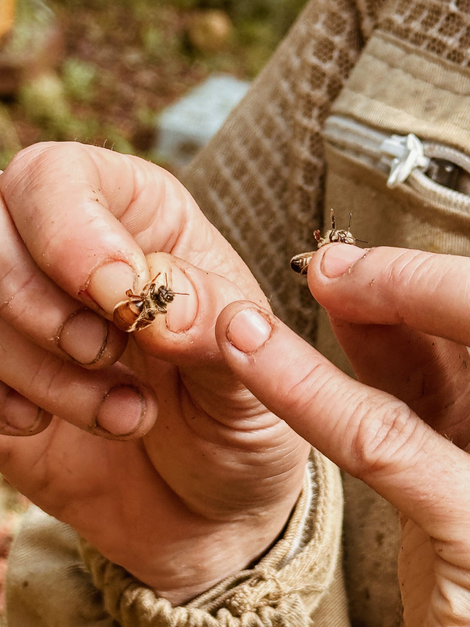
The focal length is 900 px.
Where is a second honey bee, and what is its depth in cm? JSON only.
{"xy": [321, 241], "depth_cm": 19.4}
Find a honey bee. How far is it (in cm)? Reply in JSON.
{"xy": [143, 306], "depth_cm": 15.3}
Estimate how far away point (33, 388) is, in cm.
16.2
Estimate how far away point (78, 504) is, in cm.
19.4
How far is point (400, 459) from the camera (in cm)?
14.0
